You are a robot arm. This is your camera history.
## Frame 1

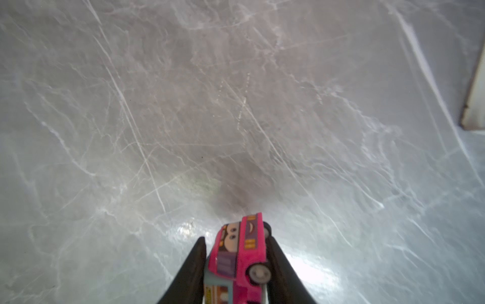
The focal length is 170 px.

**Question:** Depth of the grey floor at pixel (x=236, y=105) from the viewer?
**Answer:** 0.13 meters

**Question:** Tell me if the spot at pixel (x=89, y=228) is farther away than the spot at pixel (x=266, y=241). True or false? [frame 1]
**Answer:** True

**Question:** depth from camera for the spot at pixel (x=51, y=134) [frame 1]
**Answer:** 0.14 meters

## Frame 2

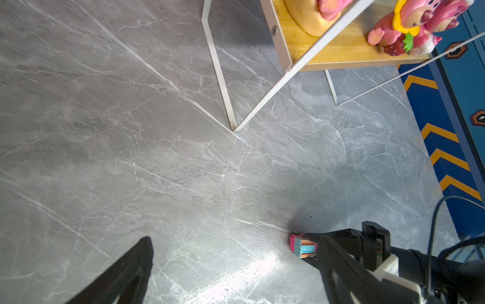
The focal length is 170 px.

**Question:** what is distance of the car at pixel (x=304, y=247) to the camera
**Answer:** 0.26 meters

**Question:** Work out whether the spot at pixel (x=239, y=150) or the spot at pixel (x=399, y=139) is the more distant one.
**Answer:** The spot at pixel (x=399, y=139)

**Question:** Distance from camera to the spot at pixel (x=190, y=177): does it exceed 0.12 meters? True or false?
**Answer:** True

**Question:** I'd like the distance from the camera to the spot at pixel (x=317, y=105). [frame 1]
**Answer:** 0.13 meters

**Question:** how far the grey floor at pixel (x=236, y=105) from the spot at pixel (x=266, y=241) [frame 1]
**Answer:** 0.09 meters

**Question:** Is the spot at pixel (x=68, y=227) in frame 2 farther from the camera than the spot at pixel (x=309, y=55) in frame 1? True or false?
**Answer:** True

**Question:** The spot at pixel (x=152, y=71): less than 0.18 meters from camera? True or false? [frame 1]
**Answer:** True

